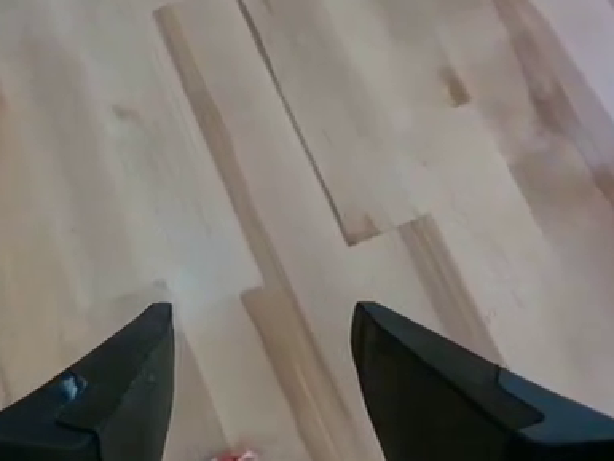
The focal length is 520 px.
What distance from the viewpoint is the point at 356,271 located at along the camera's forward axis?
25.3cm

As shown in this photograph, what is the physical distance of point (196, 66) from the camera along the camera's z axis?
26.4 cm

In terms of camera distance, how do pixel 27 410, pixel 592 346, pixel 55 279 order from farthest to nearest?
pixel 592 346 → pixel 55 279 → pixel 27 410

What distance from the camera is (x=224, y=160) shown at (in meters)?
0.256

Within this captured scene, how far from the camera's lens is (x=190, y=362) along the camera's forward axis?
0.236 metres

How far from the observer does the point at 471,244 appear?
0.856ft

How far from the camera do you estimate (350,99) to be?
0.882 feet

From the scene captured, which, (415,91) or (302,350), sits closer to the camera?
(302,350)

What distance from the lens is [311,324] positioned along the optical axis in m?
0.246

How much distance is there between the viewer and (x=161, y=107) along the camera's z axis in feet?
0.846

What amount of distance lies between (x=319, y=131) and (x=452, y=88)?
7.1cm

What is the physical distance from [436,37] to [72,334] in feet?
0.770

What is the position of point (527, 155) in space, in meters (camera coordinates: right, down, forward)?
(0.106, -0.037, 0.272)

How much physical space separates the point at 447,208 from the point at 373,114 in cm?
5.9

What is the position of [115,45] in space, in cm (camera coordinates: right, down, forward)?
(-10.0, -9.7, 26.2)

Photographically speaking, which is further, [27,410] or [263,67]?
[263,67]

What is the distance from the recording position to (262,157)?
258 millimetres

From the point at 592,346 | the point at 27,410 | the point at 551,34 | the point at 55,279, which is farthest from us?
the point at 551,34

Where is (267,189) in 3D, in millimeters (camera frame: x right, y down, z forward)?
(-20, -20, 256)

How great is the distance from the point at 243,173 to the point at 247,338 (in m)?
0.081

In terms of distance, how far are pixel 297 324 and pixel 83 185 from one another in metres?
0.125

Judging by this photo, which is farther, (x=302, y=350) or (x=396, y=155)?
(x=396, y=155)

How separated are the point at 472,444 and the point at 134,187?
21.2 cm
